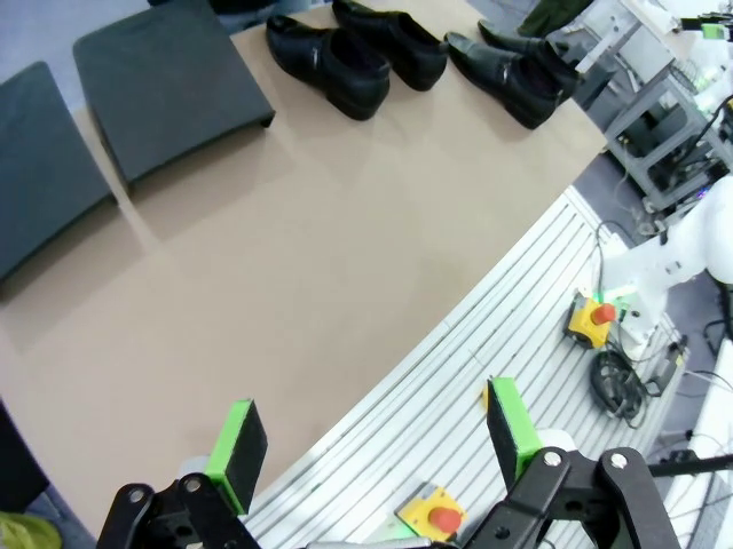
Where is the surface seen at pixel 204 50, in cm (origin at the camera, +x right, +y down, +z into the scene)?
(-22.7, -31.7, 48.0)

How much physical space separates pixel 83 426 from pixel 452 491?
0.555 metres

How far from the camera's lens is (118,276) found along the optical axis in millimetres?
448

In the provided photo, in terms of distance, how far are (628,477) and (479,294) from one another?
68.6 cm

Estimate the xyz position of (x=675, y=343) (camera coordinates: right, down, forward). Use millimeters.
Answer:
(787, 160, 865)

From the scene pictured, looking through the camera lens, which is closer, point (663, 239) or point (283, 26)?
point (283, 26)

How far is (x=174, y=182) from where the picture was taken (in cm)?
50.7

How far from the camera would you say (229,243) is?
50.5 cm

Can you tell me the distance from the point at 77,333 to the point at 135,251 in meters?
0.127

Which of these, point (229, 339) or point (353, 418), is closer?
point (229, 339)

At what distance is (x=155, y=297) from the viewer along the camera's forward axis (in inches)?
17.88

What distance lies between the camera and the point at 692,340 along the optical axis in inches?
80.17

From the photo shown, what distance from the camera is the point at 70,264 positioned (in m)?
0.430

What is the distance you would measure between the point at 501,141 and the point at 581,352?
0.459 m

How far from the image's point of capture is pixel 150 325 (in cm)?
44.3

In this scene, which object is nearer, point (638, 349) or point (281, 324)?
point (281, 324)

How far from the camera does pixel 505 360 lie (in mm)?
728
